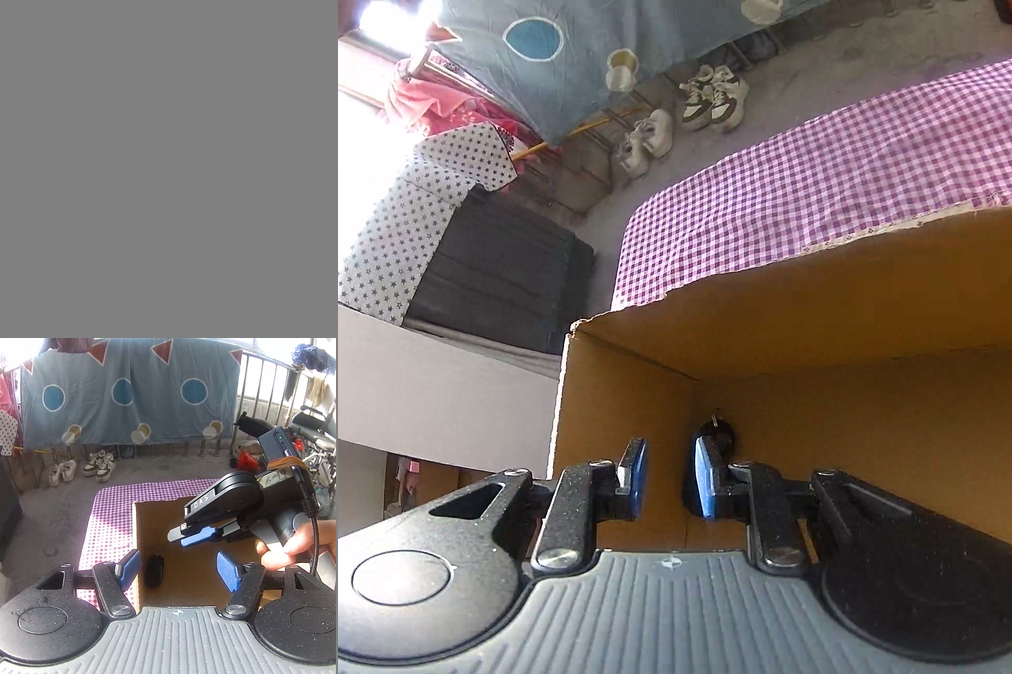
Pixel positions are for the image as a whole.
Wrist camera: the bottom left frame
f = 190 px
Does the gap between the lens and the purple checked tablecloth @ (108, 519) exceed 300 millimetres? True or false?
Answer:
true
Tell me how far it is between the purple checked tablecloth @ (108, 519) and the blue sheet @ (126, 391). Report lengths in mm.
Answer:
Around 1172 millimetres, point to point.
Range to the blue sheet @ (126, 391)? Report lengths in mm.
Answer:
I'd say 1211 millimetres.
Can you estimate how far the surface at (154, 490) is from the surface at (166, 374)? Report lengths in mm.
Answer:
It's about 1098 millimetres.
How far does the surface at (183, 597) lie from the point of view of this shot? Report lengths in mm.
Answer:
That's 289 millimetres.
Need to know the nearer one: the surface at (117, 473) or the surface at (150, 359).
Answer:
That would be the surface at (150, 359).
